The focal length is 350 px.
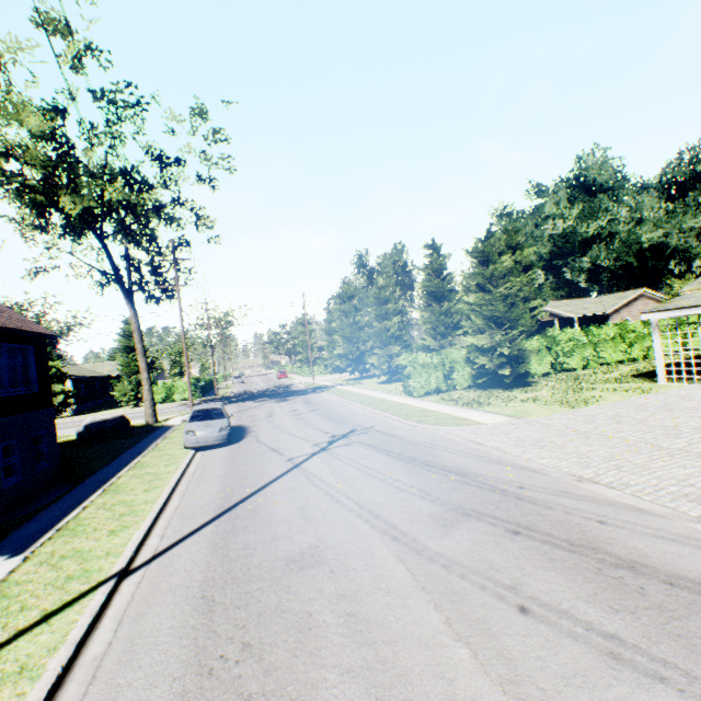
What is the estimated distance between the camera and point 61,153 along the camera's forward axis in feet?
67.5

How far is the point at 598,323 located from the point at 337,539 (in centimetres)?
4588

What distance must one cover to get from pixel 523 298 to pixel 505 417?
718 inches

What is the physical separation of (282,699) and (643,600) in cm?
421

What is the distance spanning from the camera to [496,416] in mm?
14102

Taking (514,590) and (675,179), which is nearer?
(514,590)

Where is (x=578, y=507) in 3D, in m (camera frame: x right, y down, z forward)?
(4.18, 2.88, 6.42)

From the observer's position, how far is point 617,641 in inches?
144

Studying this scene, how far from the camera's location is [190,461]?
13141 millimetres

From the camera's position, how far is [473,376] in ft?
76.2

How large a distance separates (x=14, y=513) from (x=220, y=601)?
13240 millimetres

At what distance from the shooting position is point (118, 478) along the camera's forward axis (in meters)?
11.8

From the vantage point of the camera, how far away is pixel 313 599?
486 centimetres

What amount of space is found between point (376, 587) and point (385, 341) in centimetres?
2870

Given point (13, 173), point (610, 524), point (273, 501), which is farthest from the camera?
point (13, 173)

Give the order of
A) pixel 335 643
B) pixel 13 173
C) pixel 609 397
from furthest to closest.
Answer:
pixel 13 173 > pixel 609 397 > pixel 335 643

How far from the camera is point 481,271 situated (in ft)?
69.1

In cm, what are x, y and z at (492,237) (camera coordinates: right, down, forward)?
(865, -691, 2138)

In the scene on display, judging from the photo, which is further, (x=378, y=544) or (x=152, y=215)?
(x=152, y=215)

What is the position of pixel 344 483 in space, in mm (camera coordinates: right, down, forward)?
(-156, 3441, 9062)

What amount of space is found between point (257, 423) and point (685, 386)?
69.5 ft

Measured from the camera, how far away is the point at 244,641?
428 centimetres

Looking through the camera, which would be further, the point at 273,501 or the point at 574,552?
the point at 273,501
